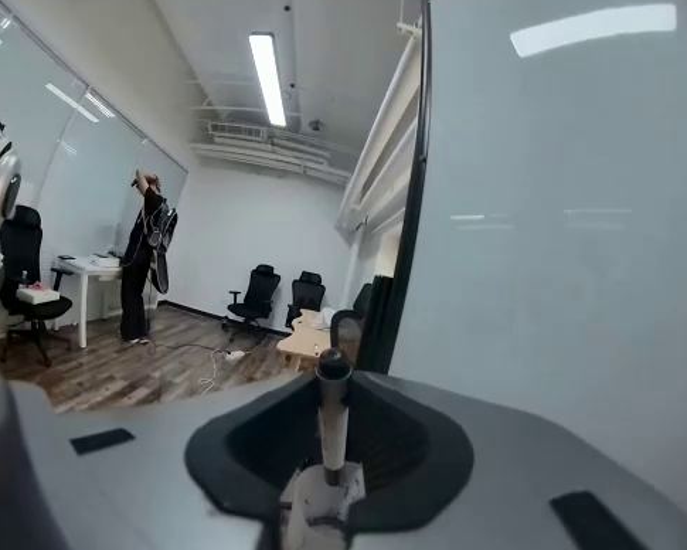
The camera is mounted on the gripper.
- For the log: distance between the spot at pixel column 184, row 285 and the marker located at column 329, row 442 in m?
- 3.95 metres
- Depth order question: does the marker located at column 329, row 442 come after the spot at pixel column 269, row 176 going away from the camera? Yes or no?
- No
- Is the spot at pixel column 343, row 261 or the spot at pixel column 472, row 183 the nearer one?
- The spot at pixel column 472, row 183
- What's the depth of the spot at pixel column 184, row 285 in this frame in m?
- 3.06 metres
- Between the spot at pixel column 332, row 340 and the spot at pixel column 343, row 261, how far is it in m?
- 2.52 metres
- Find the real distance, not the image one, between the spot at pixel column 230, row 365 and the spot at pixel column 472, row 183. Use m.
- 2.52 metres
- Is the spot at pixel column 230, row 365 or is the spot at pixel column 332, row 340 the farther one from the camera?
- The spot at pixel column 230, row 365
